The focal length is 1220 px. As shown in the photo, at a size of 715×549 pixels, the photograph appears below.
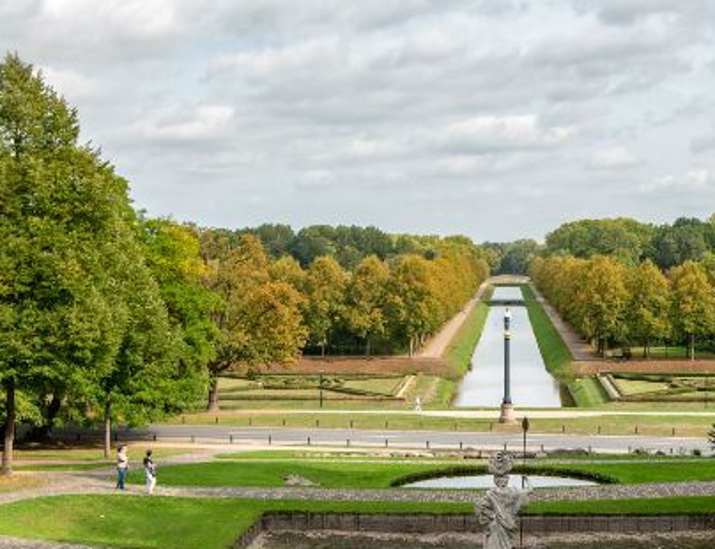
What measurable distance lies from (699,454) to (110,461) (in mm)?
22535

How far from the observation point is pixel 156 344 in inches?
1881

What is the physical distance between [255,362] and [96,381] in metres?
28.2

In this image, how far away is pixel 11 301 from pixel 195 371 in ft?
62.4

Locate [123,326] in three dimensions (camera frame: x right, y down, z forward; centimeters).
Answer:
(-740, 170, 3956)

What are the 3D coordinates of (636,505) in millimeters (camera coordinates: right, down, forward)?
(7412, 6148, 31757)

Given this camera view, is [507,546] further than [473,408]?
No

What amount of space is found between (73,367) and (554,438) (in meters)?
25.5

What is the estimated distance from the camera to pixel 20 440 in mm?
55201

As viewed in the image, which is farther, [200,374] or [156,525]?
[200,374]

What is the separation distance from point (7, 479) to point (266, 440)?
2075 cm

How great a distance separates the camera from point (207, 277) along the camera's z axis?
68882 millimetres

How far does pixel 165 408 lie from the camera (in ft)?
176

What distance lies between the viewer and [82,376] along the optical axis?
40.5 m

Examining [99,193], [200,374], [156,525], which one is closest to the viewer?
[156,525]

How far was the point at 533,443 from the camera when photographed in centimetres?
5283

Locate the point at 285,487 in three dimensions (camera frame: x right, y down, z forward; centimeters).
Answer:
(-215, 646, 3692)

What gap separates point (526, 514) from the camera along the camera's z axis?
3119 centimetres

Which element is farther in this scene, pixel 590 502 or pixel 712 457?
pixel 712 457

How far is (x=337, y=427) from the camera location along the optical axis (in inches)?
2489

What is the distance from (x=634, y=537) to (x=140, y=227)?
30854 millimetres

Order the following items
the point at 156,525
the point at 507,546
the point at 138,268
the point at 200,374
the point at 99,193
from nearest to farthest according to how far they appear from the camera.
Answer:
1. the point at 507,546
2. the point at 156,525
3. the point at 99,193
4. the point at 138,268
5. the point at 200,374

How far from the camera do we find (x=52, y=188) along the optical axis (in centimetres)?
3735
